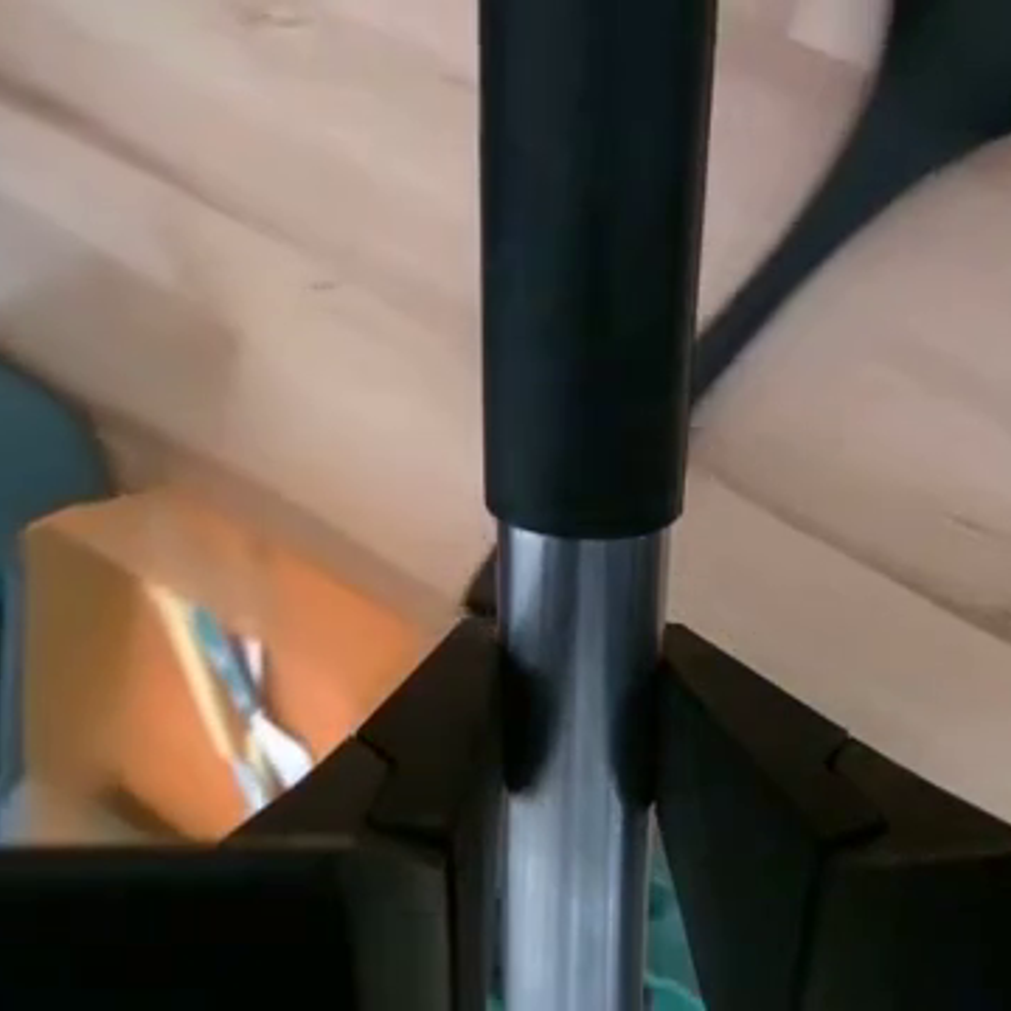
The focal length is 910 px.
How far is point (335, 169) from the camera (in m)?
0.354
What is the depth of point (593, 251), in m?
0.078
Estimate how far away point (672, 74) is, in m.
0.075
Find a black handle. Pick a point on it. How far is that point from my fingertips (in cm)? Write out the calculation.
Where the fingertips would meet: at (577, 672), depth: about 11.0 cm
Black handle: at (593, 65), depth: about 7.4 cm
Forward = object depth - fingertip depth = 7.4 - 11.0 = -3.6 cm
Right of the fingertips: about -0.2 cm
Down from the fingertips: about -5.6 cm
Total distance = sqrt(forward^2 + right^2 + down^2) = sqrt((-3.6)^2 + (-0.2)^2 + (-5.6)^2) = 6.7 cm
